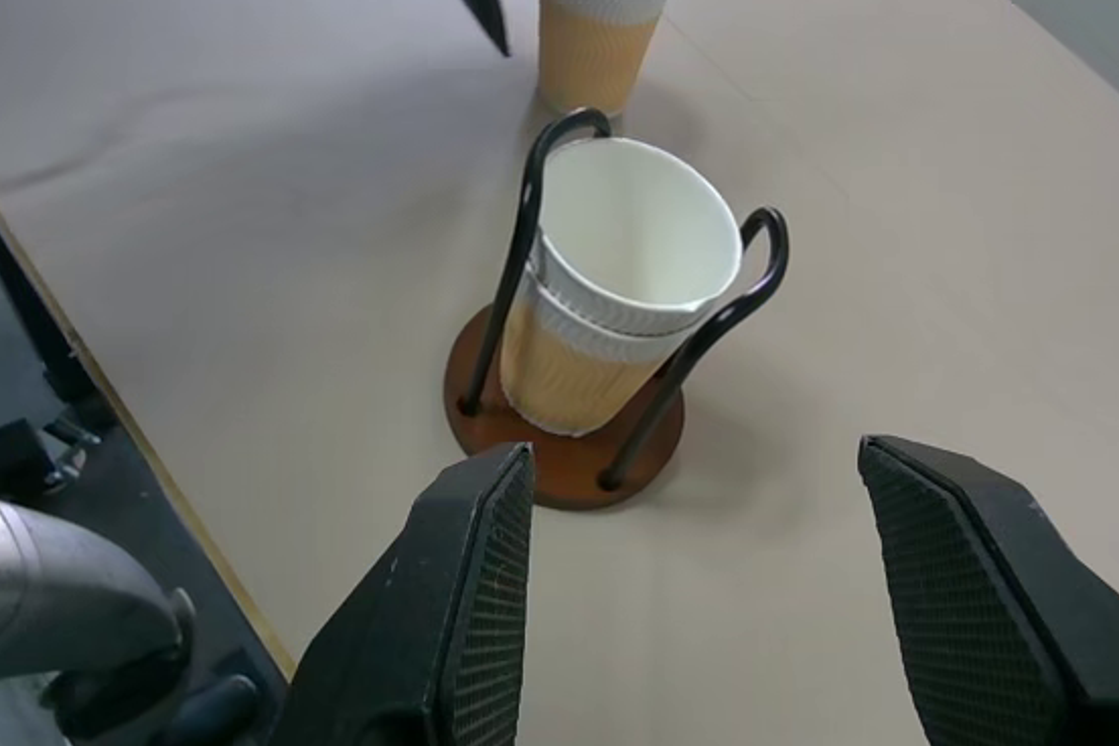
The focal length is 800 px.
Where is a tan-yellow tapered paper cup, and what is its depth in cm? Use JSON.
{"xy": [597, 25], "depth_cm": 40.8}
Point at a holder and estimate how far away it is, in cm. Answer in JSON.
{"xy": [597, 471], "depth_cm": 33.3}
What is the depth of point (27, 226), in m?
0.32
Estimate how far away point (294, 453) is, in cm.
30.4
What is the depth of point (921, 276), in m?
0.48
